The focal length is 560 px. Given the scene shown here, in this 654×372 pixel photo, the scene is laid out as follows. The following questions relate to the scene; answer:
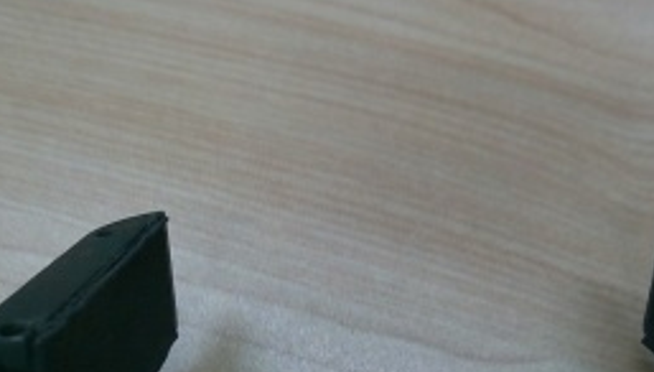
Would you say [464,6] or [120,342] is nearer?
[120,342]

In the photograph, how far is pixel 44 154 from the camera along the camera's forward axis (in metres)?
0.139

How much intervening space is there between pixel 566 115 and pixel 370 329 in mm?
70

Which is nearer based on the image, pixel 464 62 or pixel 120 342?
pixel 120 342

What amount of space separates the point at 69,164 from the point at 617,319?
0.126 meters

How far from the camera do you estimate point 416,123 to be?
0.133m

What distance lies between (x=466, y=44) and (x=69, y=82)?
10.5cm

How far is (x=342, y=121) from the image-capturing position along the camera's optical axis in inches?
5.34

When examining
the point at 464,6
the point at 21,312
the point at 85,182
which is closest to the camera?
the point at 21,312

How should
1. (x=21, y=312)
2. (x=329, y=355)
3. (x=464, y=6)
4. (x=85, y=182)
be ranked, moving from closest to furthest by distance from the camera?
(x=21, y=312) < (x=329, y=355) < (x=85, y=182) < (x=464, y=6)

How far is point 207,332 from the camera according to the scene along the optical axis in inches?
4.35

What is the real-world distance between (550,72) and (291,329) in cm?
9.0

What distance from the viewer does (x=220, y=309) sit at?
113 millimetres

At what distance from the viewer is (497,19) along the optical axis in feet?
0.489

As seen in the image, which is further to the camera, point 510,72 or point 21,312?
point 510,72

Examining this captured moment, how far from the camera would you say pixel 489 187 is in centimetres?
12.1

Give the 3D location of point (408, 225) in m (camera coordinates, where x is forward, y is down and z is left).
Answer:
(0.119, 0.009, -0.018)

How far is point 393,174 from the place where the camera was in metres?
0.126

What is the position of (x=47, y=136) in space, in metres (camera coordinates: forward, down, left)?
(0.142, -0.012, 0.069)

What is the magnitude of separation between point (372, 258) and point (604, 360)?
0.048m

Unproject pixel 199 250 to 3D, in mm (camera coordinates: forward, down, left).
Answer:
(120, 14, 27)

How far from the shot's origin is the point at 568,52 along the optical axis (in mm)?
140

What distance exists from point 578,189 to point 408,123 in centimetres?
4.2
